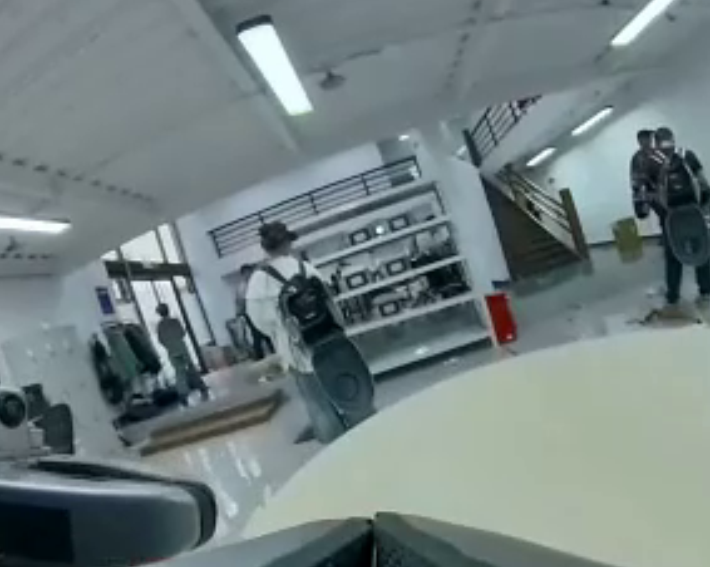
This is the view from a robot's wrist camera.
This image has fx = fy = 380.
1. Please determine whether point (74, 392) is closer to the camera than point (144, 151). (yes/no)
No.
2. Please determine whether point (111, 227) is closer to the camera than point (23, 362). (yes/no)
No.
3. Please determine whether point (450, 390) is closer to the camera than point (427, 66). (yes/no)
Yes.
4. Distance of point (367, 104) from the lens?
3.83 m.
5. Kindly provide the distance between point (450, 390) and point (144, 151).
3.44 m.
